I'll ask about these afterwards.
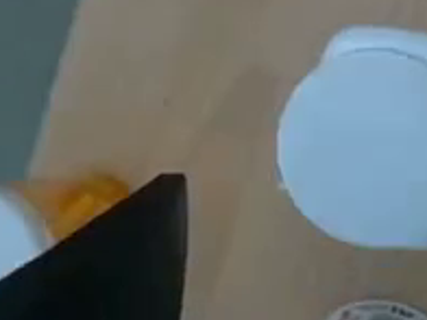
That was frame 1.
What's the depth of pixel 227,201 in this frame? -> around 22.3 cm
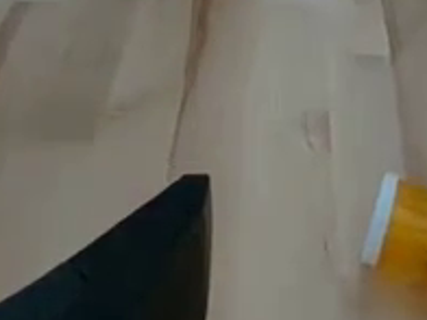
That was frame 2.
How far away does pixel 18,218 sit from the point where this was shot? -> around 38.0 cm
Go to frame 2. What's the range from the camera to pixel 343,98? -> around 45.0 cm
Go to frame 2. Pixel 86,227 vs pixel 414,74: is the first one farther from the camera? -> no
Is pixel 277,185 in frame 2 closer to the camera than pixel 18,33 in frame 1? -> yes
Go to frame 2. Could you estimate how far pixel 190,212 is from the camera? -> around 9.1 cm
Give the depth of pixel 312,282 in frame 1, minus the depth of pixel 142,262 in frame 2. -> 14.1 cm
